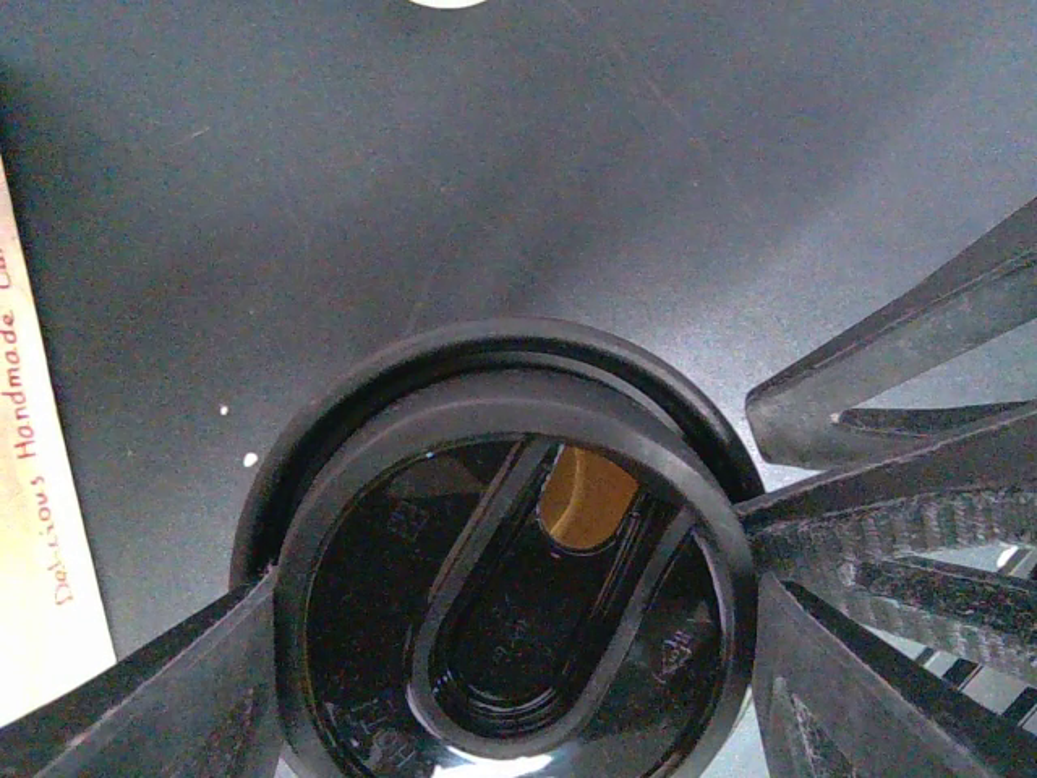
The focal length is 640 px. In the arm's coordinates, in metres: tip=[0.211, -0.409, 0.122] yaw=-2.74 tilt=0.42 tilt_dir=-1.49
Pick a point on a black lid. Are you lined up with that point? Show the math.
Black lid: at (511, 559)
Spot straight below the gripper: (524, 613)
Offset right in the image: about -0.002 m
Offset up in the image: about 0.010 m
Image right, in the arm's axes = (cos(yaw), sin(yaw)) = (cos(-2.74), sin(-2.74)) = (-0.920, -0.391)
Image up, in the arm's axes = (-sin(yaw), cos(yaw)) = (0.391, -0.920)
Move = offset right * image right + offset up * image up = -0.002 * (-0.920, -0.391) + 0.010 * (0.391, -0.920) = (0.006, -0.008) m
Target = tip + move = (0.211, -0.409) + (0.006, -0.008) = (0.217, -0.417) m
Length of the move = sqrt(0.006^2 + (-0.008)^2) = 0.010 m
Lined up (within 0.02 m)? 0.010 < 0.02, so yes
